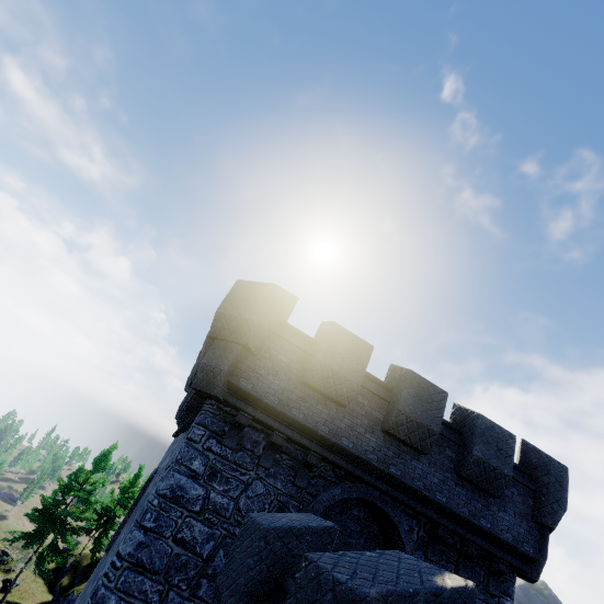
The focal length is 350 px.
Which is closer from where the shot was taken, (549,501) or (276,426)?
(276,426)

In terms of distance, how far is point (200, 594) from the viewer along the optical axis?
6953 millimetres

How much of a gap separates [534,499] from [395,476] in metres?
4.72

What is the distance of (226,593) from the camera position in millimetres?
5381

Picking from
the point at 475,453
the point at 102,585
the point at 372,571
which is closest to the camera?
the point at 372,571

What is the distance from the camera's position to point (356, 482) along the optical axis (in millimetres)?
8991

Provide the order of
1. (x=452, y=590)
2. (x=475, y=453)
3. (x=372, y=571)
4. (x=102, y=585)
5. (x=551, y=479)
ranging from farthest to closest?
(x=551, y=479) → (x=475, y=453) → (x=102, y=585) → (x=372, y=571) → (x=452, y=590)

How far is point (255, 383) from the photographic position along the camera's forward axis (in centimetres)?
855

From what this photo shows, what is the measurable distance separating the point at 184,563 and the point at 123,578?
3.78 ft

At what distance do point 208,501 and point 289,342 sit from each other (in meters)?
4.10

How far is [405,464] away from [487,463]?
234 cm

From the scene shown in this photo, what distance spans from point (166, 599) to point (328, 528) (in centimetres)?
387

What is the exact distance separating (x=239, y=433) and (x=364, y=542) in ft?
15.9

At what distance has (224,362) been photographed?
8400 mm

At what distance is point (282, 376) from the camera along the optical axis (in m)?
8.85

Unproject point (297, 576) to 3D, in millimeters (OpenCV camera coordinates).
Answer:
(-59, 3202, 3939)

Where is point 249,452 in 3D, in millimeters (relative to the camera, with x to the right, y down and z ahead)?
(-1287, 3739, 8325)

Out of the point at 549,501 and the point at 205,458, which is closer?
the point at 205,458

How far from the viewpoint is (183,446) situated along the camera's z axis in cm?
805

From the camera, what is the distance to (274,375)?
879 cm

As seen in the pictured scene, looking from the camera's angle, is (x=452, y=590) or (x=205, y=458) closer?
(x=452, y=590)

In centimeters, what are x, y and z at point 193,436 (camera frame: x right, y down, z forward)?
(-257, 329, 811)

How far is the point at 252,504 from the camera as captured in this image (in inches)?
312
